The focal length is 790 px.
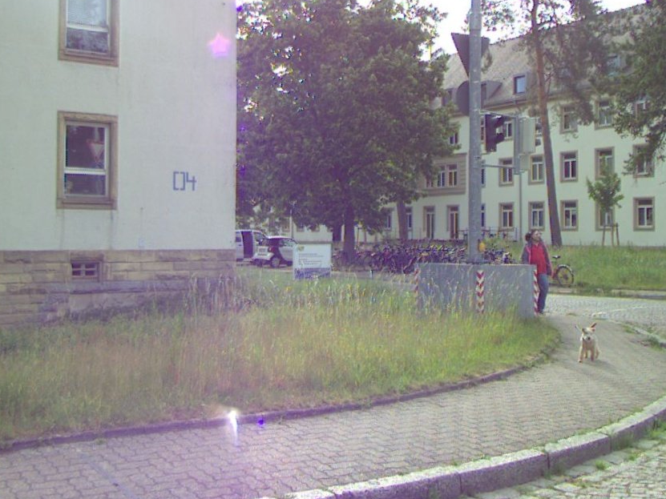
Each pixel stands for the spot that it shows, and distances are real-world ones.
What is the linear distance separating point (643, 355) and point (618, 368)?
4.60 feet

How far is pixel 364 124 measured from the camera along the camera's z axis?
3335cm

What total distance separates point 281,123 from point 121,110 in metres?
13.2

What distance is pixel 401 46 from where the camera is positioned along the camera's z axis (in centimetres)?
3358

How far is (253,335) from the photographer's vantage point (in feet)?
25.7

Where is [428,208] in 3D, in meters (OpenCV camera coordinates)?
(8.69, -3.75, 74.88)

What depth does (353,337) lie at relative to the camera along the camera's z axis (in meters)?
8.23

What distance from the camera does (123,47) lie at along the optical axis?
19.2 m

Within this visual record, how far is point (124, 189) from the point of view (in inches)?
761

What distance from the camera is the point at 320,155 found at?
1275 inches

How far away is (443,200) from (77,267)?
54889mm

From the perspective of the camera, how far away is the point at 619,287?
895 inches

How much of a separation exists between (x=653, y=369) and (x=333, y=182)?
28.0m

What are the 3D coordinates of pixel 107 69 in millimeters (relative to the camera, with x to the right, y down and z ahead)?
(-5612, -4306, 18933)

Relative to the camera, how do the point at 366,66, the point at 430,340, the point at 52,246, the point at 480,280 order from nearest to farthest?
the point at 430,340 → the point at 480,280 → the point at 52,246 → the point at 366,66

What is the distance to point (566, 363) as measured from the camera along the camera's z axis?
954 cm

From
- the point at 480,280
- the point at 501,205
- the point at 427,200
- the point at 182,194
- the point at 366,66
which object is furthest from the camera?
the point at 427,200

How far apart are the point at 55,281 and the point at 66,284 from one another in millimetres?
250

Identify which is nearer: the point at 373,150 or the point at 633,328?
the point at 633,328

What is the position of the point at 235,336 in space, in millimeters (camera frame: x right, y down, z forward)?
(-968, 812, 7686)

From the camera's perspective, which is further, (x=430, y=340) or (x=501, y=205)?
(x=501, y=205)

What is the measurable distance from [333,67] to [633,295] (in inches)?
669

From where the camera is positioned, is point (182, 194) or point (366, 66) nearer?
point (182, 194)
